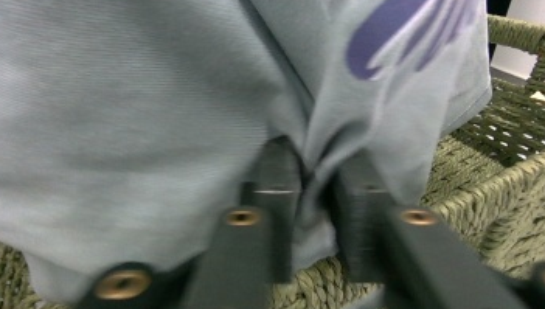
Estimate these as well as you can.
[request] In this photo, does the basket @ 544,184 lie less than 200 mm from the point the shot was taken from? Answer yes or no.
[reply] Yes
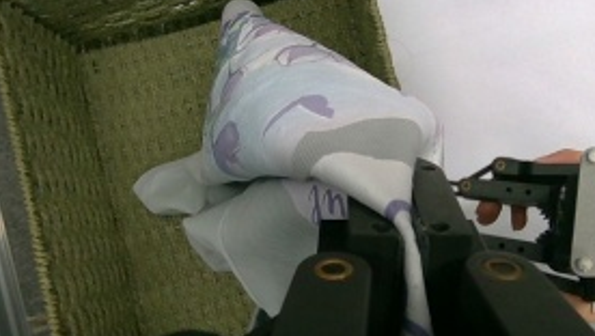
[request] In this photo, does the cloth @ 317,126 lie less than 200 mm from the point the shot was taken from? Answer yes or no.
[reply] Yes
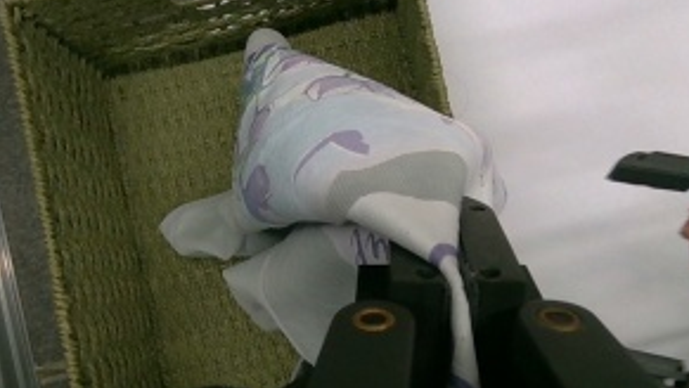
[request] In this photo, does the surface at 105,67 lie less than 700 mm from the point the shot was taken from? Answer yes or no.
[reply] Yes
